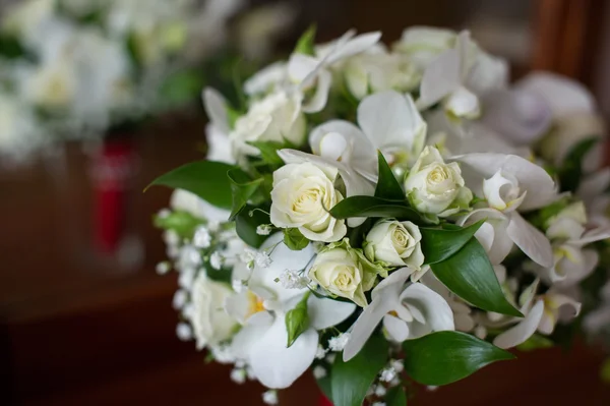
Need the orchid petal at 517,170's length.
2.3 inches
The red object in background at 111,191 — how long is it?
4.3 inches
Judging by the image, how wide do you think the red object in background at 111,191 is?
1.3 inches
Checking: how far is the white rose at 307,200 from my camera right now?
20.5 inches
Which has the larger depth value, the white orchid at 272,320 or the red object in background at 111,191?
the red object in background
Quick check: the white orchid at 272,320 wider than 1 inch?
yes
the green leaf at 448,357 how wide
1.0 inches
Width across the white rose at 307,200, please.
1.7 inches
